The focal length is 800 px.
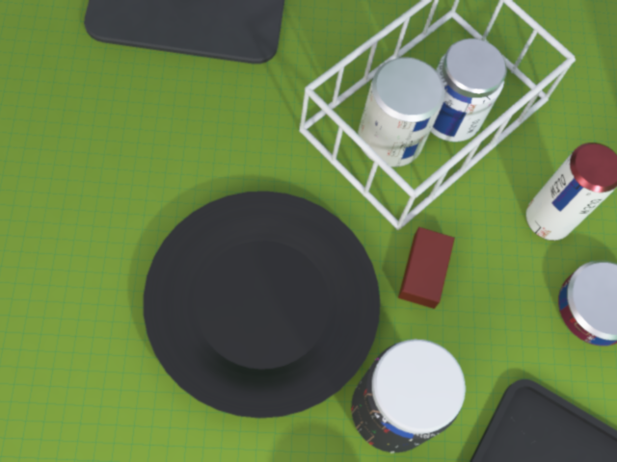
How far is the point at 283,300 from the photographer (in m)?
0.81

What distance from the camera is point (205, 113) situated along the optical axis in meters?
0.89

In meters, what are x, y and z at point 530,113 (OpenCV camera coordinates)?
(0.255, -0.136, 0.916)

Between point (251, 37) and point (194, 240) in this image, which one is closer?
point (194, 240)

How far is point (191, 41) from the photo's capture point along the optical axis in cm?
91.2

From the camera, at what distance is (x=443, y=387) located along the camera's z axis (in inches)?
26.20

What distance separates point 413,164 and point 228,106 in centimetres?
21.5

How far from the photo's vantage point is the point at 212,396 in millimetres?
761

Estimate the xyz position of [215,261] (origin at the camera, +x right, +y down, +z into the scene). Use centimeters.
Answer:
(-9.5, 3.1, 82.4)

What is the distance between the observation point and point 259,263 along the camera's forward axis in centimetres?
82.7

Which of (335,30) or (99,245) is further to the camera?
(335,30)

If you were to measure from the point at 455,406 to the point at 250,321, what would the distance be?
0.24m

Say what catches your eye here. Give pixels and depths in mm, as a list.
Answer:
- can (603,303): 807 mm
- plate (261,304): 811 mm

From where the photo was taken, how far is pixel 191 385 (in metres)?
0.76

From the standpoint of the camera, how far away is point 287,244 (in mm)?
837

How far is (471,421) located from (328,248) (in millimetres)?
224

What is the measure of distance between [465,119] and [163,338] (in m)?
0.39
